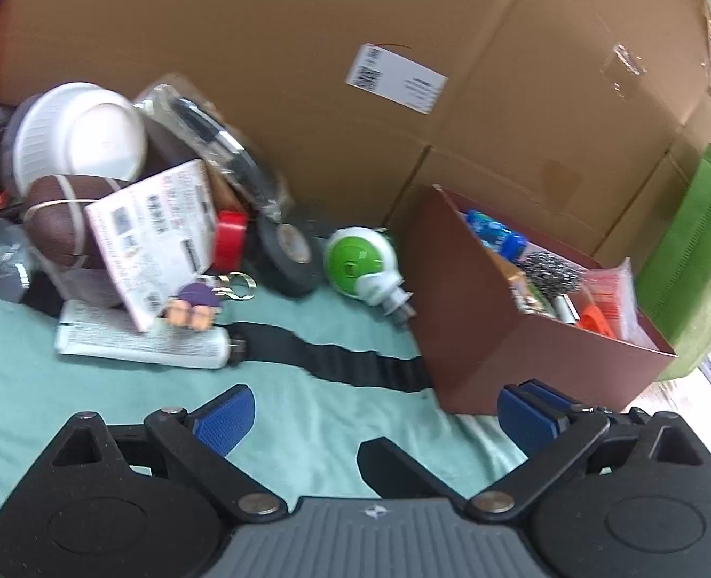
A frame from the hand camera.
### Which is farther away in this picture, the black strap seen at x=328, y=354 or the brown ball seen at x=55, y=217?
black strap

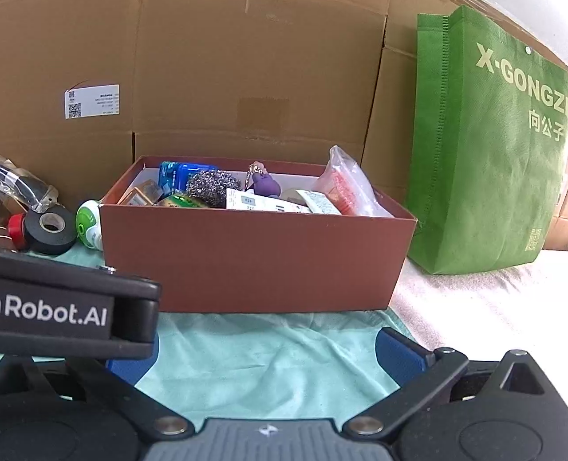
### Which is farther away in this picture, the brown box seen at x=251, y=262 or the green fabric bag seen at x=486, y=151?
green fabric bag

